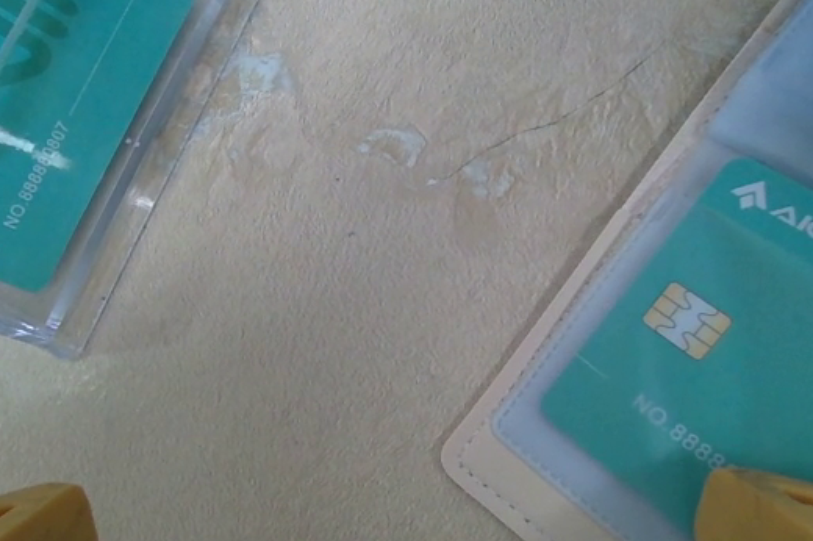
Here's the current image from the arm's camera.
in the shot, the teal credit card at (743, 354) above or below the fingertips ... above
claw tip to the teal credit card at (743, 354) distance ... 2.5 inches
